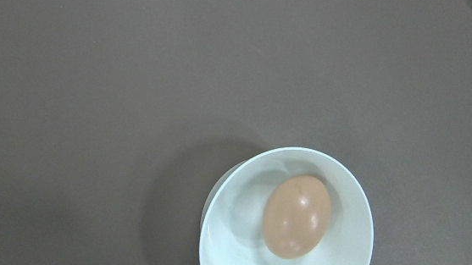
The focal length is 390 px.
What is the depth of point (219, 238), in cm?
27.9
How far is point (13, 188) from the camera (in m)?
0.253
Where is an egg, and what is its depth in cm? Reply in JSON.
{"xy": [297, 209], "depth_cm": 26.1}
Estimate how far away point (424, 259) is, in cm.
32.6
